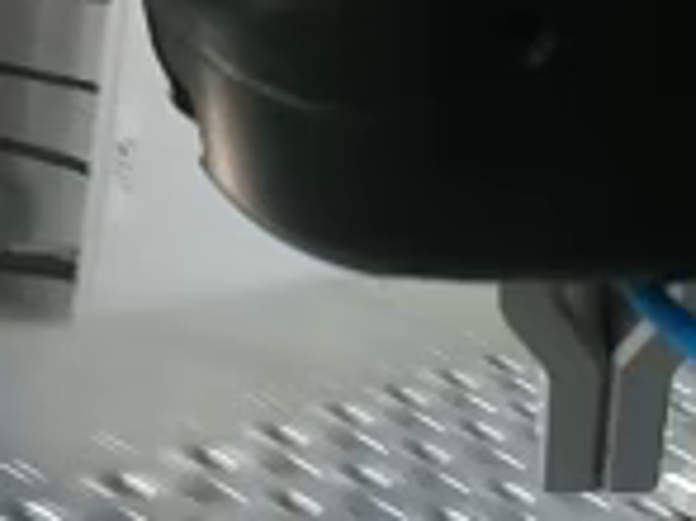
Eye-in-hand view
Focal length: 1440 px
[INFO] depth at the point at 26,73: 203 cm.
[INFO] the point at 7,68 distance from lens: 203 cm.
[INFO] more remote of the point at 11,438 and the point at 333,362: The point at 333,362.
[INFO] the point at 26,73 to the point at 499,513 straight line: 185 cm.
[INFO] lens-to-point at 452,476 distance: 27 cm.
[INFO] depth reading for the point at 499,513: 26 cm.
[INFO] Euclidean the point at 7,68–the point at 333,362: 180 cm.
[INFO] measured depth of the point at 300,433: 28 cm.
